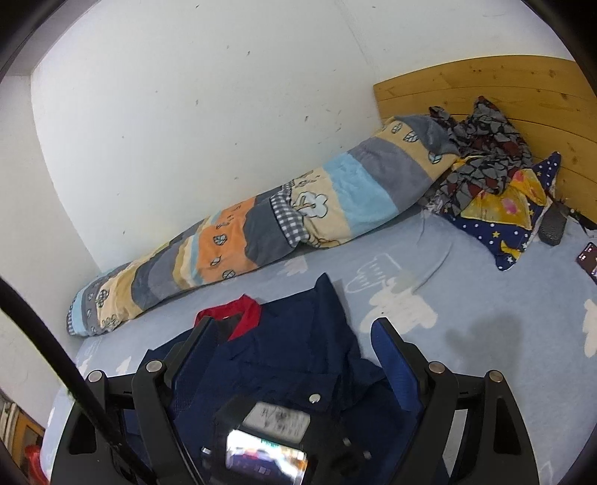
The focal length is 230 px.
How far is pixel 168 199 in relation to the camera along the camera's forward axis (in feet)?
3.37

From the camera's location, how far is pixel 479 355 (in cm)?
20.3

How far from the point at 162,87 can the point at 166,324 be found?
108.1cm

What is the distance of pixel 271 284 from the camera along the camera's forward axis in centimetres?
55.6

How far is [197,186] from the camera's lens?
103.3 cm

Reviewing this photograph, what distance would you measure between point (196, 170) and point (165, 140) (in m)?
0.24

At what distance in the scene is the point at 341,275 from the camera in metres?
0.48

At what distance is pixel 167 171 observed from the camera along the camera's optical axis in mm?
963

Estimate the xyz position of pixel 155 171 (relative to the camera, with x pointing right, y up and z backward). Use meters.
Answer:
(-0.717, 0.432, -0.948)

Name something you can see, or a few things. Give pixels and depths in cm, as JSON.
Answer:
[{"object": "bed", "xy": [485, 284], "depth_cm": 28.2}, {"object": "rolled quilt", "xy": [261, 231], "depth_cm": 59.4}]

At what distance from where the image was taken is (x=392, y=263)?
43.7 cm

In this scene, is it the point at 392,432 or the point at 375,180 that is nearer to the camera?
the point at 392,432

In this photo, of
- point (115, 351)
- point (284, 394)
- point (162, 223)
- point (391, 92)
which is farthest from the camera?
point (162, 223)

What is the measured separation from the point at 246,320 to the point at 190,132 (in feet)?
3.13

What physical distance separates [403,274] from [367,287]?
74mm

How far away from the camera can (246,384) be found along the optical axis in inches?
12.37

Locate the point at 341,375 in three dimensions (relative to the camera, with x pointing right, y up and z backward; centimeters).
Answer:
(6.1, -16.1, -27.5)

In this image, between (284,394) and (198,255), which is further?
(198,255)
